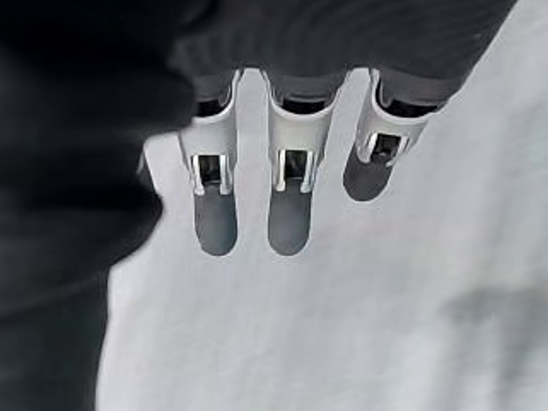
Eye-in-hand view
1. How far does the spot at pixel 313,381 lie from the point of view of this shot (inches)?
It's roughly 24.4 inches from the lens.
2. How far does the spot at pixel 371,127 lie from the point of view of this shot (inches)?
It's roughly 5.7 inches from the lens.
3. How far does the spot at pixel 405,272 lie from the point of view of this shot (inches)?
It's roughly 23.6 inches from the lens.
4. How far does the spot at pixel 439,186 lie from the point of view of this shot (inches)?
It's roughly 23.8 inches from the lens.
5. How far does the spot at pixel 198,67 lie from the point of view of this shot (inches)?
It's roughly 2.9 inches from the lens.
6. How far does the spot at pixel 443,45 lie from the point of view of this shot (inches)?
It's roughly 3.4 inches from the lens.
